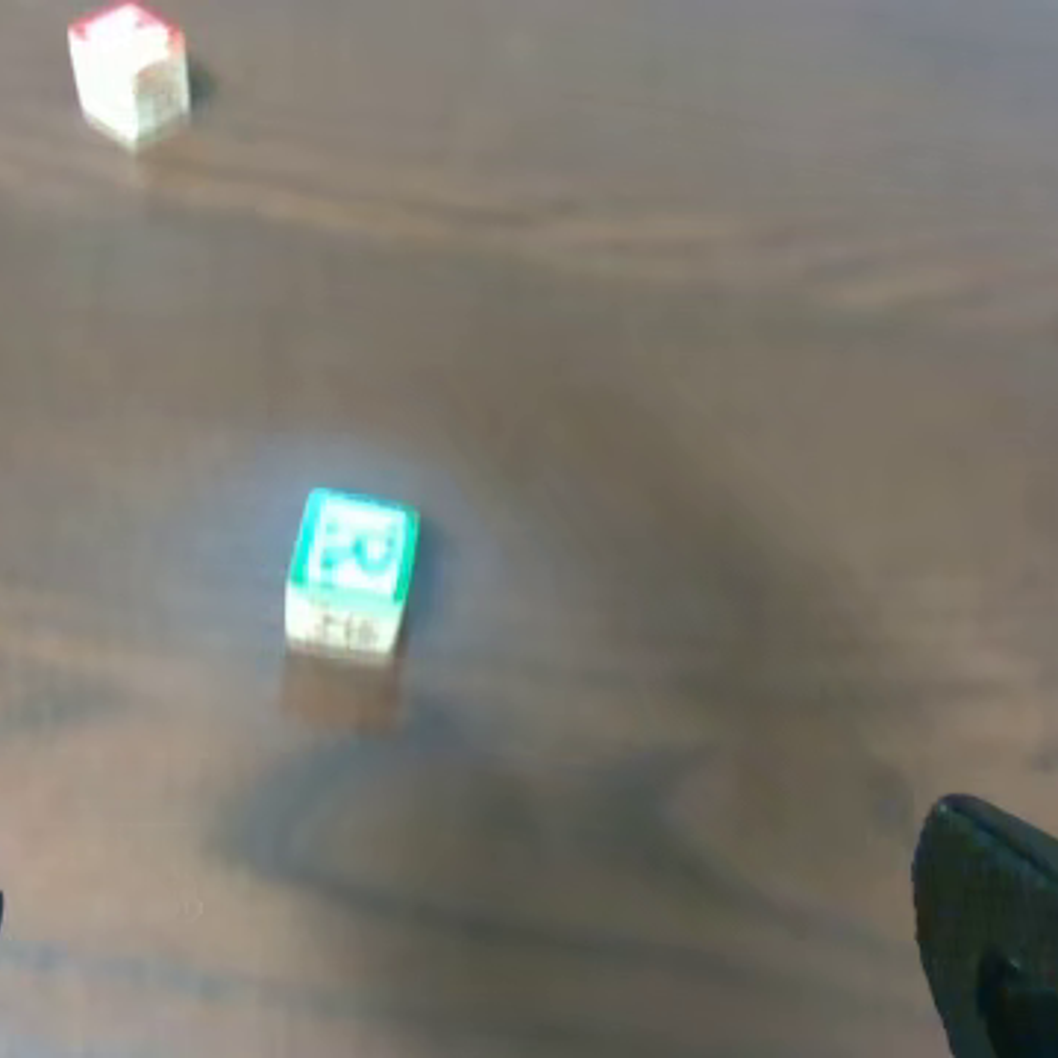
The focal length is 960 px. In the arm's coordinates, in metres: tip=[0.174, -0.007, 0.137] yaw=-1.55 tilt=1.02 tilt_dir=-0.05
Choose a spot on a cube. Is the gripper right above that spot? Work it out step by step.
Cube: pixel (357, 548)
Where the gripper would land: (355, 1031)
Gap right in the image ≈ -0.008 m
Gap up in the image ≈ 0.107 m
Image right, in the arm's axes = (cos(yaw), sin(yaw)) = (cos(-1.55), sin(-1.55)) = (0.021, -1.000)
Image up, in the arm's axes = (-sin(yaw), cos(yaw)) = (1.000, 0.021)
Move = gap right · image right + gap up · image up = -0.008 · (0.021, -1.000) + 0.107 · (1.000, 0.021) = (0.107, 0.010) m
New position = tip + move = (0.174, -0.007) + (0.107, 0.010) = (0.281, 0.003) m
Distance to move = √(0.107² + 0.010²) = 0.107 m
Lined up (within 0.02 m)? 0.107 ≥ 0.02, so no
